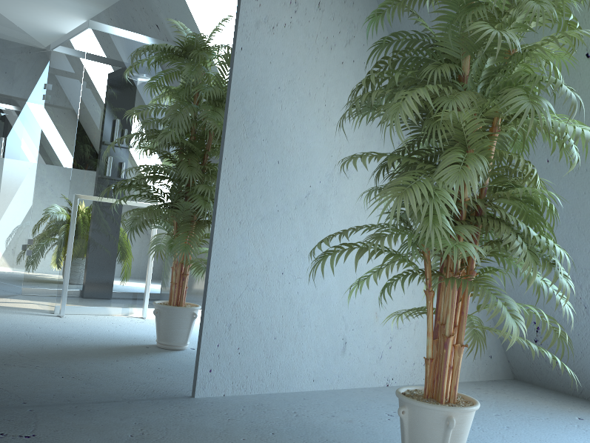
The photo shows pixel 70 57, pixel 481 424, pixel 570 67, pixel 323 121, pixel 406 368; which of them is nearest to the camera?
pixel 70 57

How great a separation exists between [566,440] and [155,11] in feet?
8.24

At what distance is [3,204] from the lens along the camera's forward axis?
2411 mm

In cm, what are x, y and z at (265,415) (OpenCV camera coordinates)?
(-12, 80, 270)

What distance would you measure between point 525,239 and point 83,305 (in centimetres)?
167

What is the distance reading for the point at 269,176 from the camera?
3.02m

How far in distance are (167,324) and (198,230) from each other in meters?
0.42

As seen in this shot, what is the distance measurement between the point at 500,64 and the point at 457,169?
0.43 m

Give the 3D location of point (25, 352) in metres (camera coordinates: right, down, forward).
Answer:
(-1.00, 0.49, 2.48)

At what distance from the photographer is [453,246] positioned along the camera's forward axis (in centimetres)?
207

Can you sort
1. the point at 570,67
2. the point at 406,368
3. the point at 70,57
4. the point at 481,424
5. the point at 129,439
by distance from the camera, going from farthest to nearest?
1. the point at 406,368
2. the point at 481,424
3. the point at 570,67
4. the point at 70,57
5. the point at 129,439

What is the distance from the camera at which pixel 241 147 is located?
2933 mm

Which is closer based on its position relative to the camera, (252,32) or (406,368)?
(252,32)

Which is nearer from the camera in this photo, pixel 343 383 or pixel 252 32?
pixel 252 32

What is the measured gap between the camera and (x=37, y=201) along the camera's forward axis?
2.47 m

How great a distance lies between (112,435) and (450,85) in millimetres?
1638

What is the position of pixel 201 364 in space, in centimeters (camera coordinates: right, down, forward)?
(-41, 62, 287)

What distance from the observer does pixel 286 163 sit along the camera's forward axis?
3074 mm

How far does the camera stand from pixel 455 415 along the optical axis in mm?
2094

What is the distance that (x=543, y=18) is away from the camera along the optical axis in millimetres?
1844

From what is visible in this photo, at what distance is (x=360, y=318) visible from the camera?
11.1 feet

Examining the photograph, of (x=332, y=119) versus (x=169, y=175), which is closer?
(x=169, y=175)

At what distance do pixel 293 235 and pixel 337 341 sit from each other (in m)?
0.61
